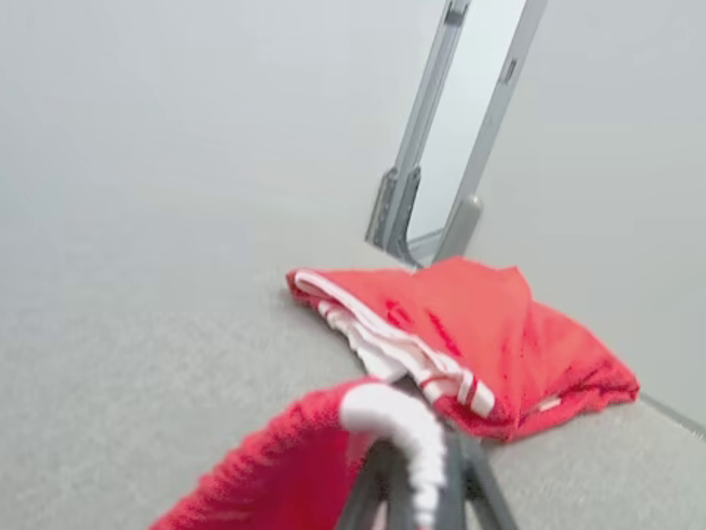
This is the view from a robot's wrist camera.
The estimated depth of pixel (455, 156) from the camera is 121.7 cm.
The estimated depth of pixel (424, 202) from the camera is 125.8 cm.
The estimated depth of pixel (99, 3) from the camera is 80.5 cm.
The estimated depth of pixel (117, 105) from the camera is 87.2 cm.
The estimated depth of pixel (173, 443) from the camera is 32.5 cm.
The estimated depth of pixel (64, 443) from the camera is 30.5 cm.
